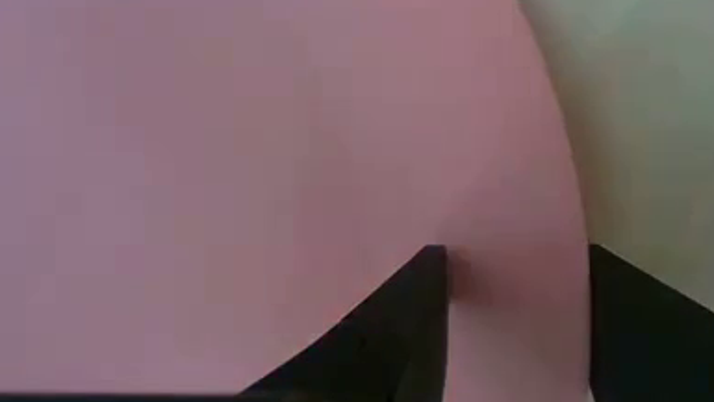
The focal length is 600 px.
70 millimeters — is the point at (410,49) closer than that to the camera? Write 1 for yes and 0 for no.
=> 0
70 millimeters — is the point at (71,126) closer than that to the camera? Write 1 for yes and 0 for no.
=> 0
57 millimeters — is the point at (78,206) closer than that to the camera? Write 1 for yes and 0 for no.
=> 0
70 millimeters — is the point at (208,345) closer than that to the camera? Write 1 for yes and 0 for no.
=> 0
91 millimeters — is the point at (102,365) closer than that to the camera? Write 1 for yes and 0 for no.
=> 0
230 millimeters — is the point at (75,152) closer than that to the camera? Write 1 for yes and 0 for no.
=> 1
